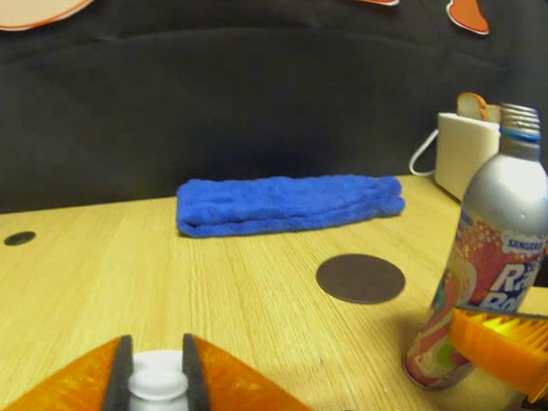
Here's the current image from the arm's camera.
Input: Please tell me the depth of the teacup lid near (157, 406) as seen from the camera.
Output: About 8.9 cm.
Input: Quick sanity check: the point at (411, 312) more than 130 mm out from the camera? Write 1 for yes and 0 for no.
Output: 1
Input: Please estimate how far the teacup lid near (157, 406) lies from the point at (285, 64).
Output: About 55.5 cm.
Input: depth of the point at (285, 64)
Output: About 51.2 cm.
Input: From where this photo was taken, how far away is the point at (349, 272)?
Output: About 34.9 cm.
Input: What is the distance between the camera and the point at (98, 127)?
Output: About 48.0 cm.
